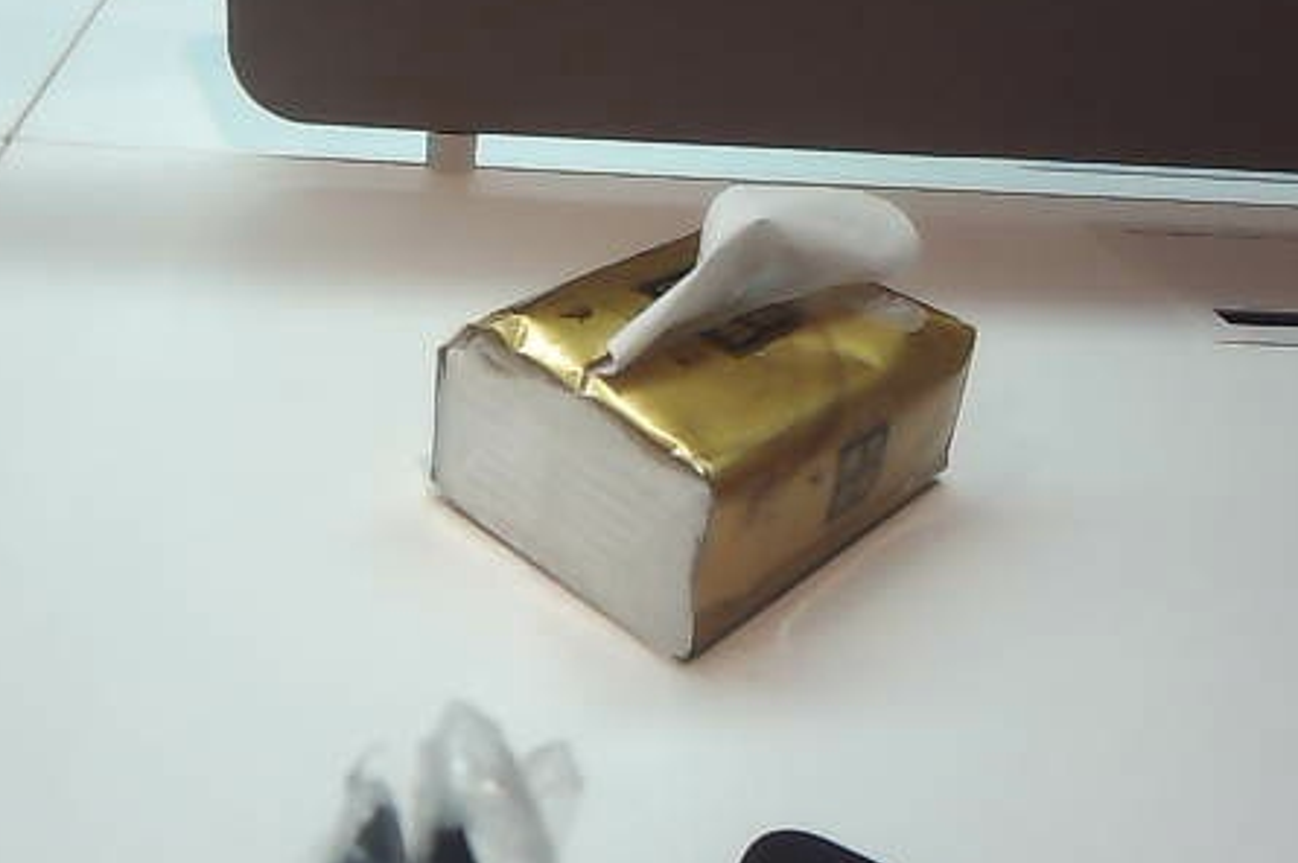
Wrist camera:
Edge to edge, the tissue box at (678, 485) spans 13 centimeters.
